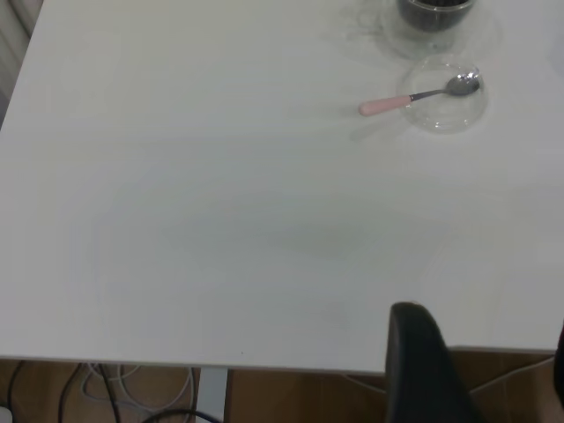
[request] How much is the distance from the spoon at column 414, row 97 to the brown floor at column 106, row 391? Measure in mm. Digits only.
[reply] 1033
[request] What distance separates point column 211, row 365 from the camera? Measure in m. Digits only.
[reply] 0.454
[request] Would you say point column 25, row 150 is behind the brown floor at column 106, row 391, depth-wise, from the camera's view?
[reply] No
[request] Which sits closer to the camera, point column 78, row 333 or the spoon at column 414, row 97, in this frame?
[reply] point column 78, row 333
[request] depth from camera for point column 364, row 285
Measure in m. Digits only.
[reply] 0.474
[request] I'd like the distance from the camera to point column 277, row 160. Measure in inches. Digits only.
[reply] 20.9
